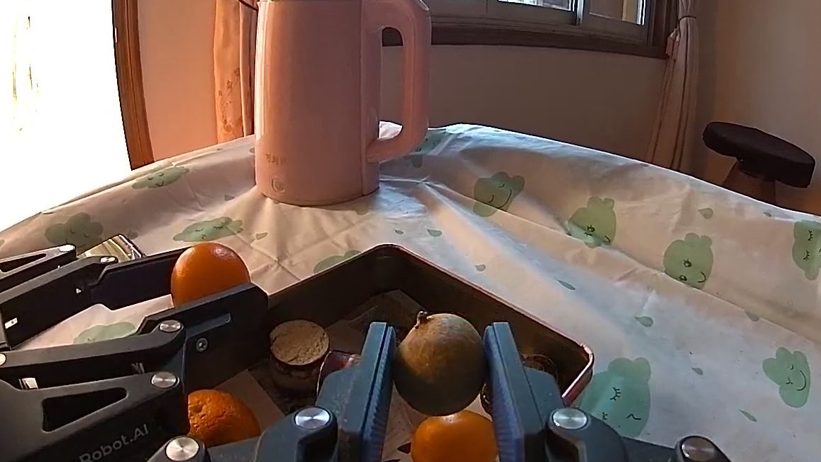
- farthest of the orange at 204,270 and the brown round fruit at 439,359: The orange
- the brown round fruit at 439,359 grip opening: 2.3 cm
